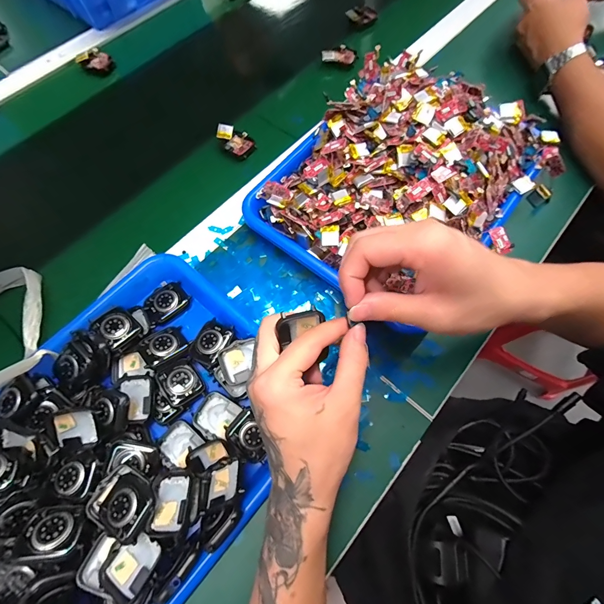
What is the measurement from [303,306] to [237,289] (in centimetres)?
7.6

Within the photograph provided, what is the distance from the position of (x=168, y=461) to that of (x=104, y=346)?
0.12 m

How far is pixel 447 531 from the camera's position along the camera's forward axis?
351 mm

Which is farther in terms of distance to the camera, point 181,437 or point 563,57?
point 563,57

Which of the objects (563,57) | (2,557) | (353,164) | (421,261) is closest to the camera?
(421,261)

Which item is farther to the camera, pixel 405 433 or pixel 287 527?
pixel 405 433

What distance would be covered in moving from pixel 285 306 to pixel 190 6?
0.68 meters

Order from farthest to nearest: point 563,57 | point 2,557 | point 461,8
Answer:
1. point 461,8
2. point 563,57
3. point 2,557

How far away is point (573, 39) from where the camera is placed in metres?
0.42

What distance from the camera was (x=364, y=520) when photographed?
0.923 ft

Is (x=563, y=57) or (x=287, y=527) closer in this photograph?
(x=287, y=527)

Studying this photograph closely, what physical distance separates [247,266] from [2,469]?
10.78 inches

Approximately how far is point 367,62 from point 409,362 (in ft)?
1.25

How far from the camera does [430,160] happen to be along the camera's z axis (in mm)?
322

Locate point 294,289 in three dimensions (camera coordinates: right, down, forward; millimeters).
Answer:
(-8, -14, 359)

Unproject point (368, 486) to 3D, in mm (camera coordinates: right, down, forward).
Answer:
(61, 168, 292)

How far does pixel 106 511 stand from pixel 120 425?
65 mm

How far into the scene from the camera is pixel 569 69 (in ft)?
1.32

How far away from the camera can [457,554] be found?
1.063 ft

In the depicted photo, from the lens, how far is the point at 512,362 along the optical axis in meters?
0.88

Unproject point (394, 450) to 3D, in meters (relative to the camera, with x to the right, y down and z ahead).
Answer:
(0.087, 0.140, 0.302)

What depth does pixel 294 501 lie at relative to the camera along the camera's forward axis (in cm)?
19.9

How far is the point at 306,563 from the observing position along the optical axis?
197 millimetres
